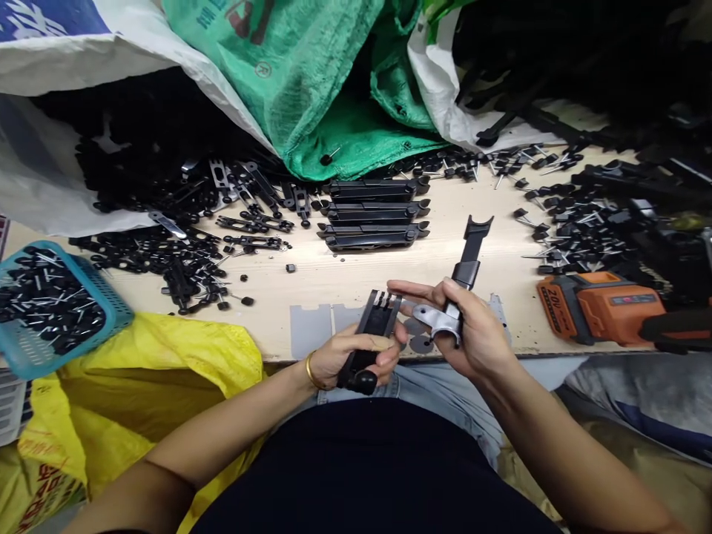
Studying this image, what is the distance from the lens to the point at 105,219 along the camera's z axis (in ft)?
1.180

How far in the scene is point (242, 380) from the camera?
31.8cm

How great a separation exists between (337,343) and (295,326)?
162 millimetres

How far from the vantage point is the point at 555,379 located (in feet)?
1.227

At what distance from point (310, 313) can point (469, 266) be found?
0.804ft

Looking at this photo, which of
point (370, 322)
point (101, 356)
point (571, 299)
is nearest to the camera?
point (370, 322)

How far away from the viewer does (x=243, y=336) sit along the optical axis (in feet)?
1.126

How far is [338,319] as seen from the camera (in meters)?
0.356

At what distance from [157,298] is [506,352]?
50.0 centimetres

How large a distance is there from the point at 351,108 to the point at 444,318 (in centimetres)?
50.3

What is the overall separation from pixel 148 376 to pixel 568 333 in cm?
75.5

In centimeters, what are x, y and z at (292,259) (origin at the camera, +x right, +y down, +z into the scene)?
(-10.7, -1.6, 38.1)

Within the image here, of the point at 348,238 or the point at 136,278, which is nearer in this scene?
the point at 348,238

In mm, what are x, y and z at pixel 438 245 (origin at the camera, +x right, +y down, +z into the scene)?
(129, -44, 376)

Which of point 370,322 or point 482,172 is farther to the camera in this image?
point 482,172

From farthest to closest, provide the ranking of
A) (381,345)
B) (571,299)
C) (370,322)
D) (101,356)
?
(101,356)
(571,299)
(370,322)
(381,345)

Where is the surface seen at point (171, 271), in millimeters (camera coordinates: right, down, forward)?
(-312, 11, 373)

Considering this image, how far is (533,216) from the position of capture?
0.373 m

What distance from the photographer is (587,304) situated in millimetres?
289

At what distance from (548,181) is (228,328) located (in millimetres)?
581

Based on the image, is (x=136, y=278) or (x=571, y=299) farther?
(x=136, y=278)

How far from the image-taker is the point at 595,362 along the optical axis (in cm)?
62.8

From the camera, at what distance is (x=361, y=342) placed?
0.716 ft
